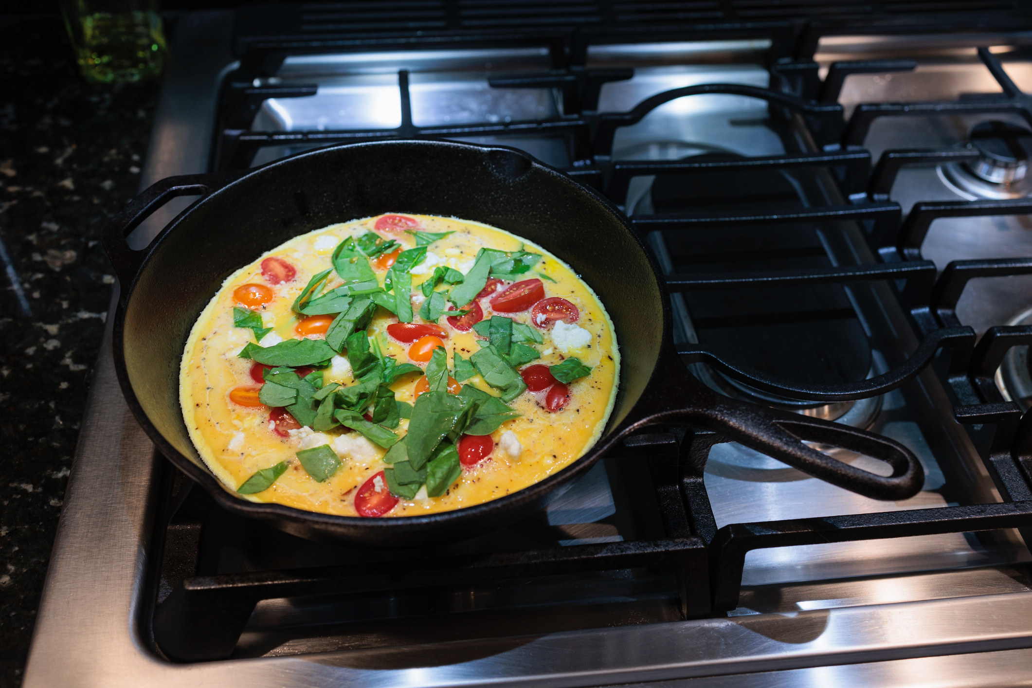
How broad is the skillet rim?
Answer:
0.260 m.
The skillet rim and the skillet helper handle at [145, 210]: which of them is farther from the lens?
Answer:
The skillet helper handle.
If I set the uncooked egg mixture beside the skillet handle at [777, 434], which one is bigger?
Answer:
The uncooked egg mixture.
What depth does the camera see the uncooked egg mixture at?
Answer:
0.626 m.
